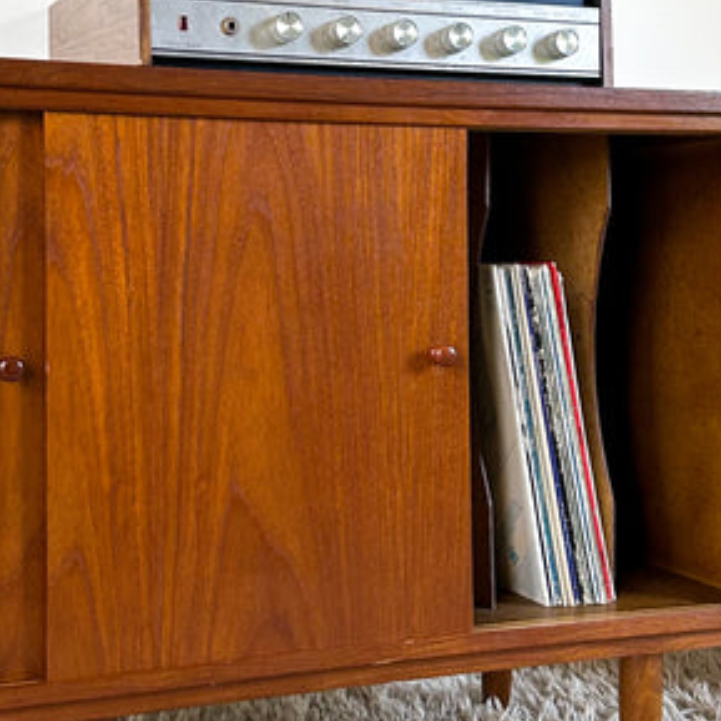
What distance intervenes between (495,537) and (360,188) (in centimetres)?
45

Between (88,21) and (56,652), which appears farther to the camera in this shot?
(88,21)

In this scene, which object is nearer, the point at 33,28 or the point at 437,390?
the point at 437,390

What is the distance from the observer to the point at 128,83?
3.88 feet

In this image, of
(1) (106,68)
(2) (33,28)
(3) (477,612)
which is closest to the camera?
(1) (106,68)

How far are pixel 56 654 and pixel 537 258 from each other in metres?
0.70

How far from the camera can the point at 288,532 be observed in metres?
1.26

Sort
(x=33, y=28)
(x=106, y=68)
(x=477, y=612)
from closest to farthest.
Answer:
(x=106, y=68), (x=477, y=612), (x=33, y=28)

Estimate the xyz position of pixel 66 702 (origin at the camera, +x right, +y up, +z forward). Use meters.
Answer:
(-0.26, -0.30, 1.21)

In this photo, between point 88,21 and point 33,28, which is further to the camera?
point 33,28

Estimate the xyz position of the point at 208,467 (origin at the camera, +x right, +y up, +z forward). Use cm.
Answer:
(-14, -9, 123)

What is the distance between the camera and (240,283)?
1229 millimetres

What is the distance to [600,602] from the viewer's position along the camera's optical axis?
144 centimetres

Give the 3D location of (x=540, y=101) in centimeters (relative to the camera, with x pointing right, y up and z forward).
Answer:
(18, 25, 133)

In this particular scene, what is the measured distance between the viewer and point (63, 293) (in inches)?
46.2

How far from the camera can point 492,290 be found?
1440 mm

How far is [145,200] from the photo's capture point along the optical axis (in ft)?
3.92

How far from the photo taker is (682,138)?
147 centimetres

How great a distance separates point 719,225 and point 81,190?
687 millimetres

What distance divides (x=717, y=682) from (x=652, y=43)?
0.90 meters

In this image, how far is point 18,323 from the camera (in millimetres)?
1180

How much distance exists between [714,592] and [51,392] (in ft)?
2.45

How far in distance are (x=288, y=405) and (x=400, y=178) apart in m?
0.24
